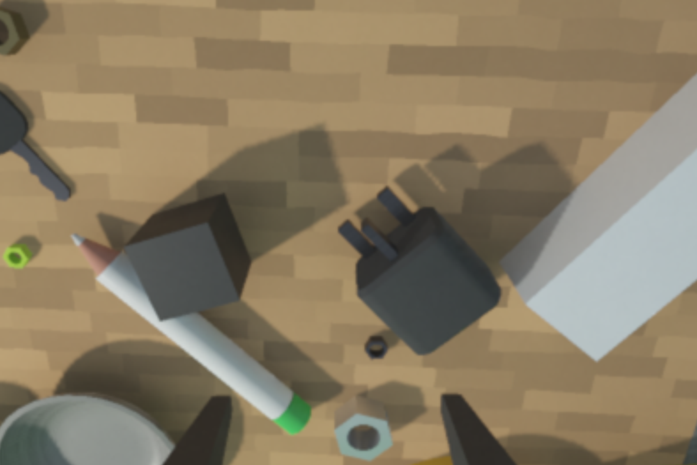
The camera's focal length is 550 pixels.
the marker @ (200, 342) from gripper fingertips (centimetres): 16
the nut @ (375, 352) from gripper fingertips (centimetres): 17
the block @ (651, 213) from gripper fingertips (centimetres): 15
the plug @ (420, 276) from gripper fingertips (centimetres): 12
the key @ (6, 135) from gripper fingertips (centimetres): 20
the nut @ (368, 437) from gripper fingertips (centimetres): 19
